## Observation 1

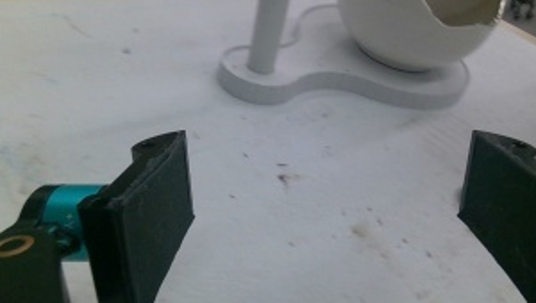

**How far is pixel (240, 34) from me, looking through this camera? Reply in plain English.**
Somewhere near 13.6 inches.

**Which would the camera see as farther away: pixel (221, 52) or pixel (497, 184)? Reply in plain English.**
pixel (221, 52)

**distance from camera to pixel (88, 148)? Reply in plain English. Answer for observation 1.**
Somewhere near 8.3 inches.

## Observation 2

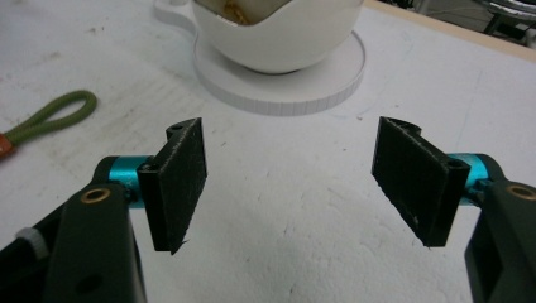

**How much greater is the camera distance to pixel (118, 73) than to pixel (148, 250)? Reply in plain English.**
The gap is 3.8 inches.

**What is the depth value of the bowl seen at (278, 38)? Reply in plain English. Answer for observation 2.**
7.3 inches.

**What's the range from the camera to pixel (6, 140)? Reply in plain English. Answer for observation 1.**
Close to 8.0 inches.

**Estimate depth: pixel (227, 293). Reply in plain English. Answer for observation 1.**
Its depth is about 6.5 inches.

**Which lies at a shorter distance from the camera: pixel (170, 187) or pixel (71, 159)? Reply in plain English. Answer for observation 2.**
Going with pixel (170, 187).

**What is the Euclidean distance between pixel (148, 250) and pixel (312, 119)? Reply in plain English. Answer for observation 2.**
6.0 inches or so.

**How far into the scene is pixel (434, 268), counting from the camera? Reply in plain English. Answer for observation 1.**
Depth: 7.7 inches.

